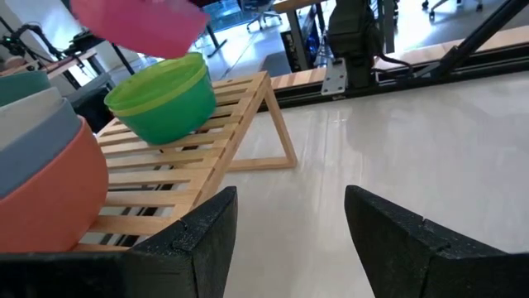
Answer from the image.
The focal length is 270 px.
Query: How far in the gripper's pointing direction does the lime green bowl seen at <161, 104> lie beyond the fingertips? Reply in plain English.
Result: The fingertips would draw even with the lime green bowl seen at <161, 104> after a forward move of 175 mm.
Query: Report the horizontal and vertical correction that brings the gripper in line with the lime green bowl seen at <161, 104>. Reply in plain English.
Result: The sideways and vertical offset from the gripper's axis to the lime green bowl seen at <161, 104> is 118 mm to the left and 7 mm up.
